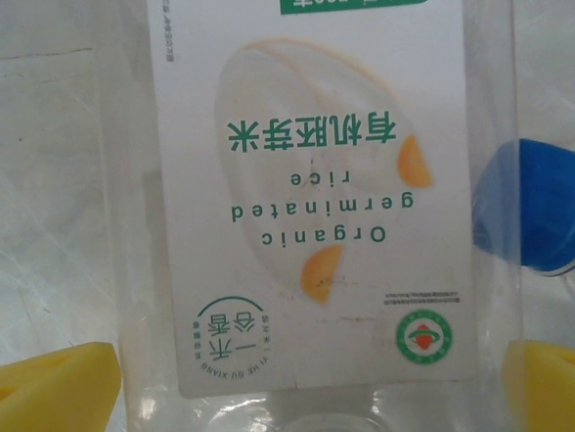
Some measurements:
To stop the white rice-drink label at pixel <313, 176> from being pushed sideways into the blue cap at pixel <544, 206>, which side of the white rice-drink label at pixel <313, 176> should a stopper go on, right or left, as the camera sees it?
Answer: right
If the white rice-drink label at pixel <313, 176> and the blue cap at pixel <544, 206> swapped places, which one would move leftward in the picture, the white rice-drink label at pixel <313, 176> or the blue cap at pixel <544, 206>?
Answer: the blue cap
